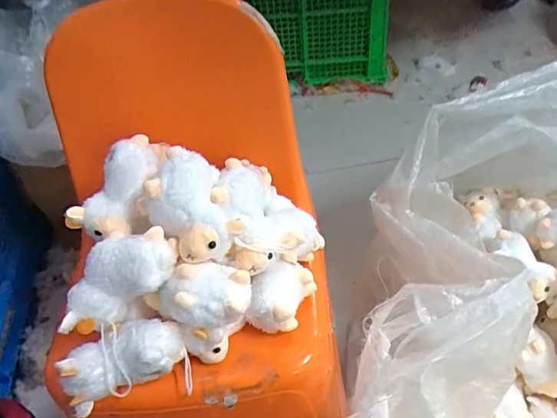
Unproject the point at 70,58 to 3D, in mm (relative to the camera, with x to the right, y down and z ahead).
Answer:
(-290, -210, 664)

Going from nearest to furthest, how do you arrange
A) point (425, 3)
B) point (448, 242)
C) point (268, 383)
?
1. point (268, 383)
2. point (448, 242)
3. point (425, 3)

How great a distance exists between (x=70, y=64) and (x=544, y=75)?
0.749m

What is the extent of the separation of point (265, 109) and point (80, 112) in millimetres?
437

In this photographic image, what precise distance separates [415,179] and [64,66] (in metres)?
0.575

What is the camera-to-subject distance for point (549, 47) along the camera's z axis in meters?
1.396

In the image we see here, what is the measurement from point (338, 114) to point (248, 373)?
0.945 metres

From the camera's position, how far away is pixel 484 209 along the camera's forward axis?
32.76 inches

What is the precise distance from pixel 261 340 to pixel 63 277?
643 millimetres

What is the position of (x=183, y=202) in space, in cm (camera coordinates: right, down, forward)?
(-9.1, -0.6, 45.5)

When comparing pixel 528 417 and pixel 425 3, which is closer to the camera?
pixel 528 417

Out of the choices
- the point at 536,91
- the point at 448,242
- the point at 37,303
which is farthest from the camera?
the point at 37,303

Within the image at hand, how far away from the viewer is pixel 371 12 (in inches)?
51.14

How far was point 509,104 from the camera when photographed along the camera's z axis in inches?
30.49

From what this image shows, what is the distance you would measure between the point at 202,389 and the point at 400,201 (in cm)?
43.5

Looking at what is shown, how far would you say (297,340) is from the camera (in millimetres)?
520

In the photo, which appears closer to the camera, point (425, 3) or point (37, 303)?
point (37, 303)

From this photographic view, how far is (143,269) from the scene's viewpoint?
1.455ft

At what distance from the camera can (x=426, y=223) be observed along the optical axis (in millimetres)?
718

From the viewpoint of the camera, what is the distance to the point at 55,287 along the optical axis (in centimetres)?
99.2

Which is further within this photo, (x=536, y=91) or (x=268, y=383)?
(x=536, y=91)

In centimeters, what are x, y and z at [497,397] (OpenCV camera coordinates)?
(28.8, 24.8, 62.6)

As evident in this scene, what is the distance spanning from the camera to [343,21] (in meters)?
1.303
